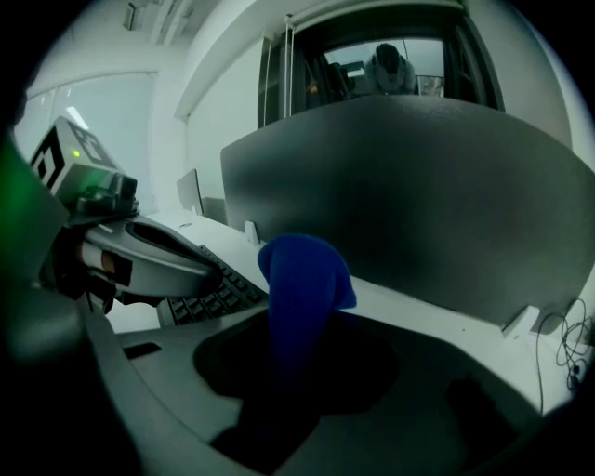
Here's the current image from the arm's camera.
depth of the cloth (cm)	7.6
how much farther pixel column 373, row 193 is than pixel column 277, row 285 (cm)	7.4
